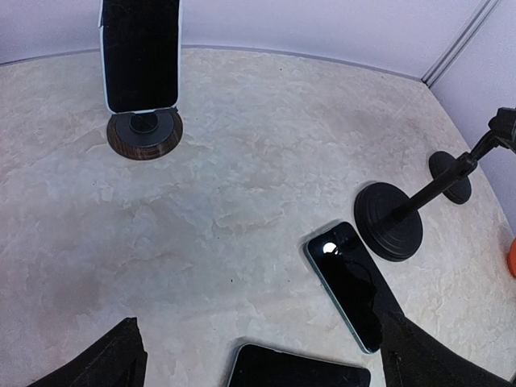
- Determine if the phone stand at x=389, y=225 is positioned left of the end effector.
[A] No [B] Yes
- [A] No
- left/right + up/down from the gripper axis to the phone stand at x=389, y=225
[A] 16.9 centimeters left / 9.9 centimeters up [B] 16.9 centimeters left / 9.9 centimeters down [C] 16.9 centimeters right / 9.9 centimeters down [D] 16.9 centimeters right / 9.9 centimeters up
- [C] 16.9 centimeters right / 9.9 centimeters down
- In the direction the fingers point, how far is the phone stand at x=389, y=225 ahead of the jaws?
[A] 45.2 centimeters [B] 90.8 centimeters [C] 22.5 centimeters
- [C] 22.5 centimeters
